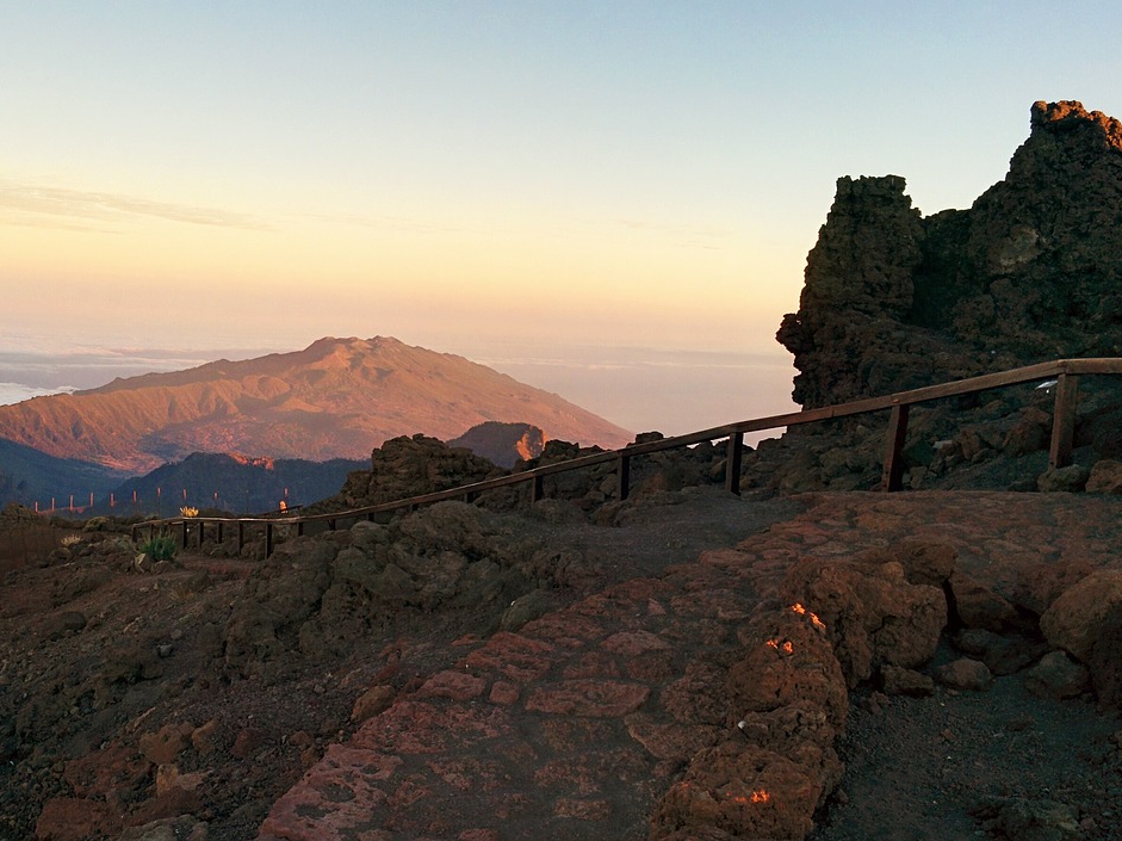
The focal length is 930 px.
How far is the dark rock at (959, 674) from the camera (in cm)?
450.4
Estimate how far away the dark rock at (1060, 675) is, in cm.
431.2
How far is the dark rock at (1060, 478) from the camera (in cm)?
693.0
